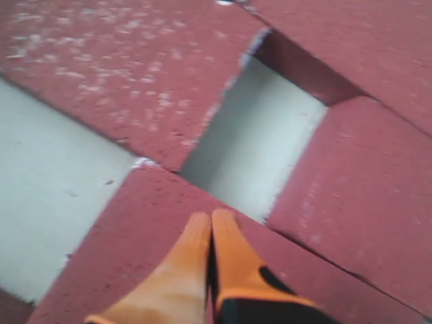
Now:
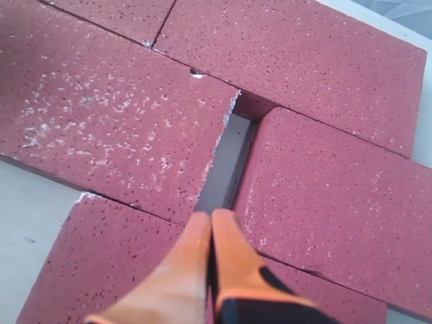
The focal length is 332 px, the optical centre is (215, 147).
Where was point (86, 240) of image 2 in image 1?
[136, 209]
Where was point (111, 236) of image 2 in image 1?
[163, 209]
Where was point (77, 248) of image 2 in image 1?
[127, 216]
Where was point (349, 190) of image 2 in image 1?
[417, 199]
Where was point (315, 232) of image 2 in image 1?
[372, 238]
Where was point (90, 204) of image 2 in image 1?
[144, 172]
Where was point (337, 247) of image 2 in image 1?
[390, 256]
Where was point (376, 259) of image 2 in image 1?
[426, 274]
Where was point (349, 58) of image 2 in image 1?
out of view
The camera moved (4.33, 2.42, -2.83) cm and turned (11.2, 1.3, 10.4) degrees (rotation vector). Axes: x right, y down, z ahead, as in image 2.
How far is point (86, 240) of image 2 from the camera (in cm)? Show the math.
In image 1: (136, 209)
Lens distortion: small
With the camera's turn undone = (136, 209) rotated by (-11.2, -1.3, -10.4) degrees = (142, 295)
Shift in x = 142 - 86 = 56 px
Pixels from centre = 142 - 215 = -73 px
Depth = (focal length * move right - pixels from centre * move ahead) / shift = (332 * 4.33 - (-73) * (-2.83)) / 56 = (1437.56 - 206.59) / 56 = 1230.97 / 56 = 22.0 cm
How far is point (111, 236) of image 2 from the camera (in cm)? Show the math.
In image 1: (163, 209)
Lens distortion: small
With the camera's turn undone = (163, 209) rotated by (-11.2, -1.3, -10.4) degrees = (171, 290)
Shift in x = 171 - 111 = 60 px
Pixels from centre = 171 - 215 = -44 px
Depth = (focal length * move right - pixels from centre * move ahead) / shift = (332 * 4.33 - (-44) * (-2.83)) / 60 = (1437.56 - 124.52) / 60 = 1313.04 / 60 = 21.9 cm
